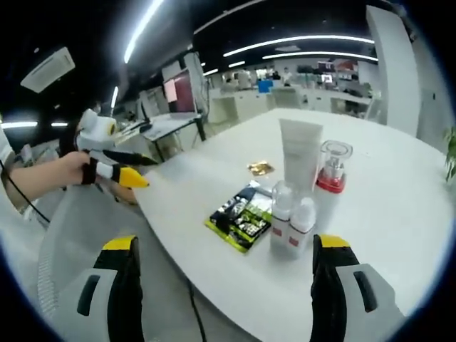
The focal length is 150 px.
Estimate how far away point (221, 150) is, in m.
0.600
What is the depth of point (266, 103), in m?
2.376
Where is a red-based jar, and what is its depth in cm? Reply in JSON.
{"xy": [333, 168], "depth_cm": 13.9}
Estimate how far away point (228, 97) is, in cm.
303.3
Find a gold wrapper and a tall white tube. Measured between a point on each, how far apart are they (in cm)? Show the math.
Gold wrapper: at (260, 168), depth ≈ 43.4 cm
Tall white tube: at (298, 156), depth ≈ 17.8 cm
Gap across the image ≈ 1.3 cm
Depth gap = 43.4 − 17.8 = 25.6 cm
Total distance = √(gap across the image² + depth gap²) = √(1.3² + 25.6²) = 25.6 cm
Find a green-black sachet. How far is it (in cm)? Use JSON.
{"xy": [242, 215], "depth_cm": 29.7}
